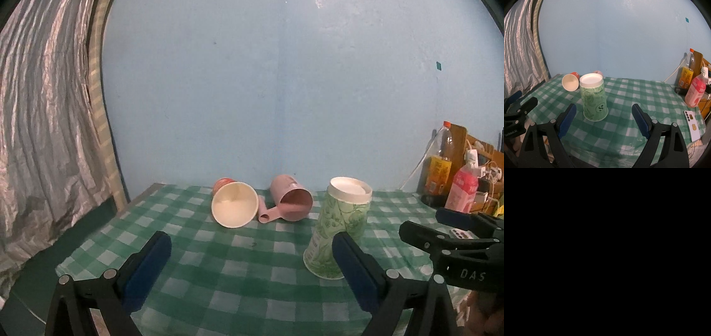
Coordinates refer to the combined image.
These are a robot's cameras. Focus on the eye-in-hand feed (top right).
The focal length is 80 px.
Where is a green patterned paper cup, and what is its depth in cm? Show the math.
Position in the image: (594, 99)
Edges: (581, 99), (606, 95)
Apparent size = √((606 − 581)² + (99 − 95)²) = 25 px
Physical size ≈ 6.7 cm
Depth = focal length × physical size ÷ apparent size = 80 × 6.7 ÷ 25 = 21.4 cm
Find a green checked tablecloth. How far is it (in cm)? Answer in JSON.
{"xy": [633, 98], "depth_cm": 32.3}
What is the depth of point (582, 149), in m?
0.150
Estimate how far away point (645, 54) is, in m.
0.371
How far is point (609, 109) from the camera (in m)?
0.276
